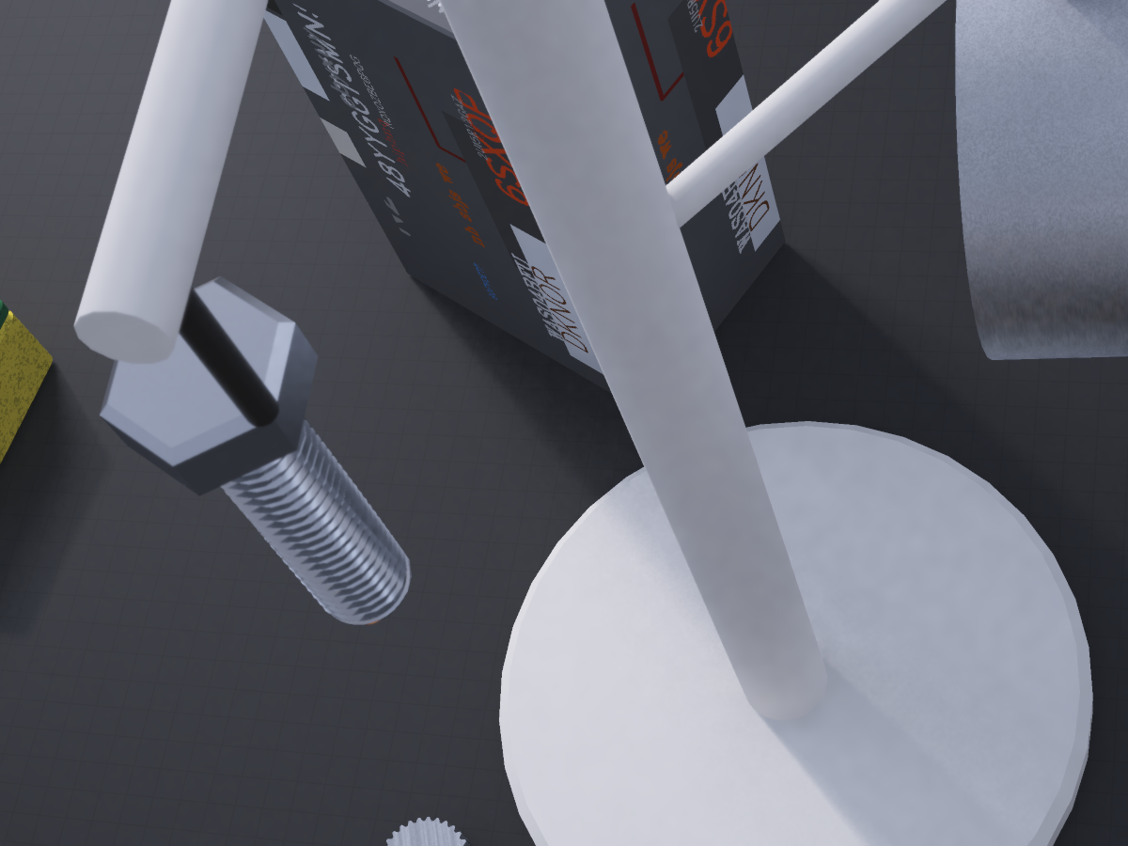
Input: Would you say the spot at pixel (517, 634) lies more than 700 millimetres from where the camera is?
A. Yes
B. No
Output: B.
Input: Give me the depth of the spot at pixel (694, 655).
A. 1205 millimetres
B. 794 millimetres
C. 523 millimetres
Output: C.
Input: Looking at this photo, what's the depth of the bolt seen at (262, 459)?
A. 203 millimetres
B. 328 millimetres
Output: A.
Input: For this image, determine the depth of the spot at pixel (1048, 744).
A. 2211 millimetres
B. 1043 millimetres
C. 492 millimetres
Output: C.
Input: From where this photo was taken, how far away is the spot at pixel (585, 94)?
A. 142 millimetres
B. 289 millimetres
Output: B.
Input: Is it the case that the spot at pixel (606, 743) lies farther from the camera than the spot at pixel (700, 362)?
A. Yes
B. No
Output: A.
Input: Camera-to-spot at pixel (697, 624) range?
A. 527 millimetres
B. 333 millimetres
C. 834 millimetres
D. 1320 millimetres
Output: A.
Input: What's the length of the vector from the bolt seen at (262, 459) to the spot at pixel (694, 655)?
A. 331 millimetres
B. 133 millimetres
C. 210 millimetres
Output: A.
